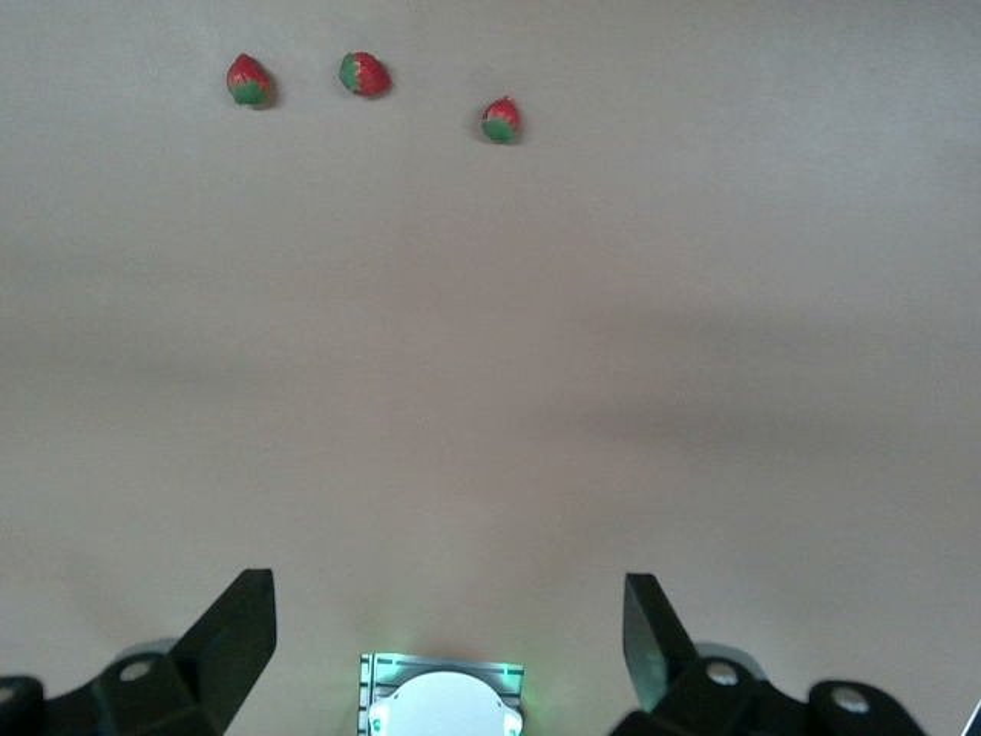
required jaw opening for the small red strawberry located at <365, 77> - 39 mm.
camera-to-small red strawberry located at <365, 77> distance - 471 mm.
